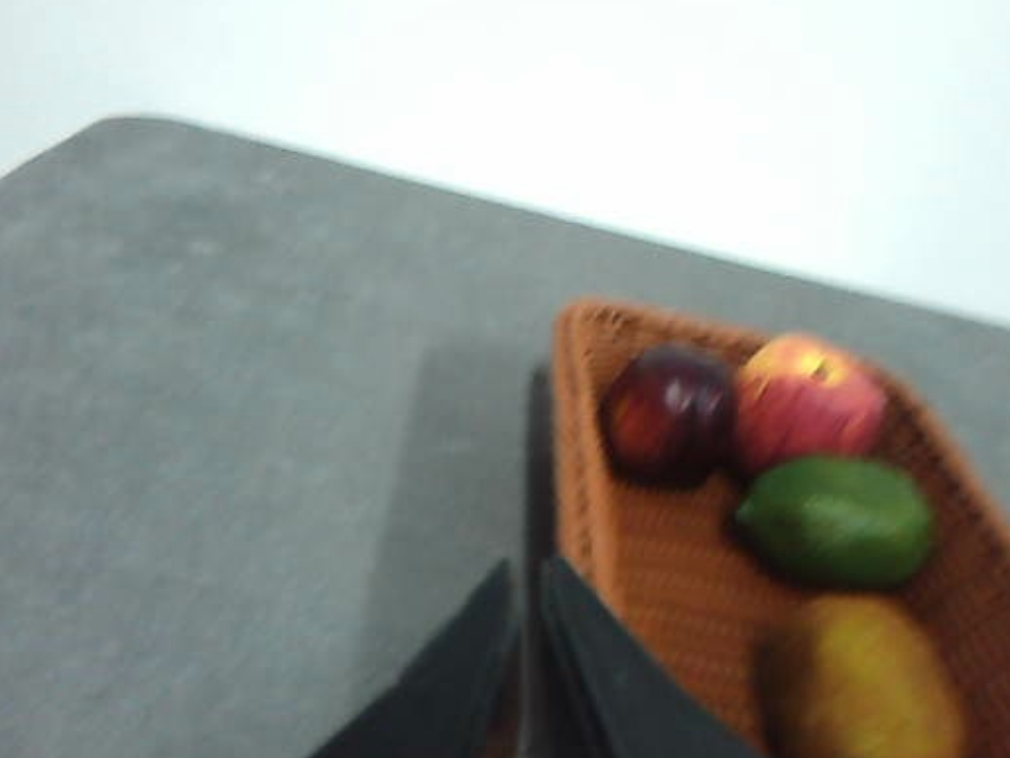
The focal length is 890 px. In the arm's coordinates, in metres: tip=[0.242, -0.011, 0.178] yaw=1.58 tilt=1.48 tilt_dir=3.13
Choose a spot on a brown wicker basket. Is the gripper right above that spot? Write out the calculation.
Brown wicker basket: at (666, 575)
Going straight down, the gripper lands: below the picture
Offset right in the picture ~ 0.089 m
Offset up in the picture ~ 0.199 m
Picture right, in the arm's axes = (cos(yaw), sin(yaw)) = (cos(1.58), sin(1.58)) = (-0.009, 1.000)
Picture up, in the arm's axes = (-sin(yaw), cos(yaw)) = (-1.000, -0.009)
Move = offset right * picture right + offset up * picture up = 0.089 * (-0.009, 1.000) + 0.199 * (-1.000, -0.009) = (-0.200, 0.087) m
Target = tip + move = (0.242, -0.011) + (-0.200, 0.087) = (0.042, 0.076) m
Length of the move = sqrt((-0.200)**2 + 0.087**2) = 0.218 m
Lined up (within 0.02 m)? 0.218 >= 0.02, so no
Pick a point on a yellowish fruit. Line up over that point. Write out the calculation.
Yellowish fruit: at (865, 699)
Going straight down, the gripper lands: below the picture
Offset right in the picture ~ 0.129 m
Offset up in the picture ~ 0.109 m
Picture right, in the arm's axes = (cos(yaw), sin(yaw)) = (cos(1.58), sin(1.58)) = (-0.009, 1.000)
Picture up, in the arm's axes = (-sin(yaw), cos(yaw)) = (-1.000, -0.009)
Move = offset right * picture right + offset up * picture up = 0.129 * (-0.009, 1.000) + 0.109 * (-1.000, -0.009) = (-0.110, 0.128) m
Target = tip + move = (0.242, -0.011) + (-0.110, 0.128) = (0.132, 0.117) m
Length of the move = sqrt((-0.110)**2 + 0.128**2) = 0.169 m
Lined up already (within 0.02 m)? 0.169 >= 0.02, so no
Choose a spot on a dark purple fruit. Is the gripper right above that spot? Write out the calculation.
Dark purple fruit: at (670, 414)
Going straight down, the gripper lands: below the picture
Offset right in the picture ~ 0.082 m
Offset up in the picture ~ 0.249 m
Picture right, in the arm's axes = (cos(yaw), sin(yaw)) = (cos(1.58), sin(1.58)) = (-0.009, 1.000)
Picture up, in the arm's axes = (-sin(yaw), cos(yaw)) = (-1.000, -0.009)
Move = offset right * picture right + offset up * picture up = 0.082 * (-0.009, 1.000) + 0.249 * (-1.000, -0.009) = (-0.250, 0.080) m
Target = tip + move = (0.242, -0.011) + (-0.250, 0.080) = (-0.008, 0.069) m
Length of the move = sqrt((-0.250)**2 + 0.080**2) = 0.262 m
Lined up (within 0.02 m)? 0.262 >= 0.02, so no
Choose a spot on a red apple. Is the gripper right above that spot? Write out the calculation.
Red apple: at (808, 400)
Going straight down, the gripper lands: below the picture
Offset right in the picture ~ 0.144 m
Offset up in the picture ~ 0.261 m
Picture right, in the arm's axes = (cos(yaw), sin(yaw)) = (cos(1.58), sin(1.58)) = (-0.009, 1.000)
Picture up, in the arm's axes = (-sin(yaw), cos(yaw)) = (-1.000, -0.009)
Move = offset right * picture right + offset up * picture up = 0.144 * (-0.009, 1.000) + 0.261 * (-1.000, -0.009) = (-0.262, 0.142) m
Target = tip + move = (0.242, -0.011) + (-0.262, 0.142) = (-0.020, 0.131) m
Length of the move = sqrt((-0.262)**2 + 0.142**2) = 0.298 m
Lined up (within 0.02 m)? 0.298 >= 0.02, so no
